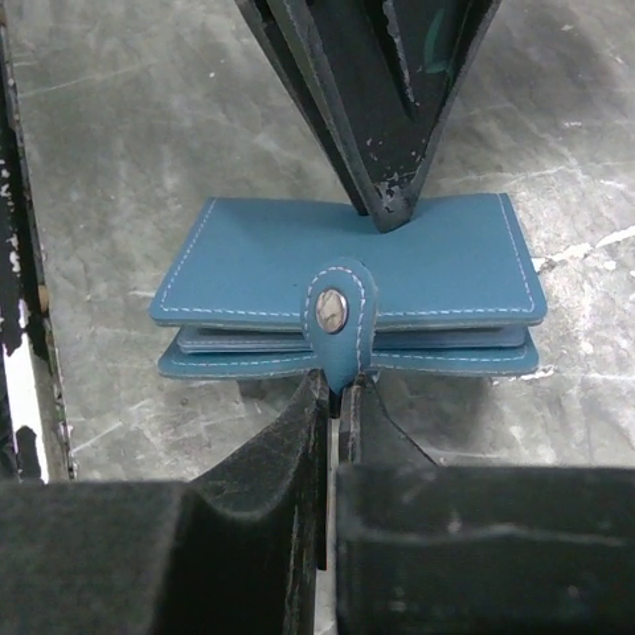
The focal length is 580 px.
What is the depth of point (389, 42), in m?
0.15
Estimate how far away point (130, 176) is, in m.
0.22
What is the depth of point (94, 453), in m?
0.19
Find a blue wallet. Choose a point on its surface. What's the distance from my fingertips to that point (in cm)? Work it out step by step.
Where the fingertips would meet: at (342, 386), depth ≈ 14.9 cm
Blue wallet: at (298, 291), depth ≈ 15.8 cm
Ahead = object depth - fingertip depth = 15.8 - 14.9 = 0.9 cm
Right of the fingertips ≈ -1.3 cm
Down from the fingertips ≈ -2.5 cm
Distance = √(ahead² + right² + down²) = √(0.9² + (-1.3)² + (-2.5)²) = 3.0 cm
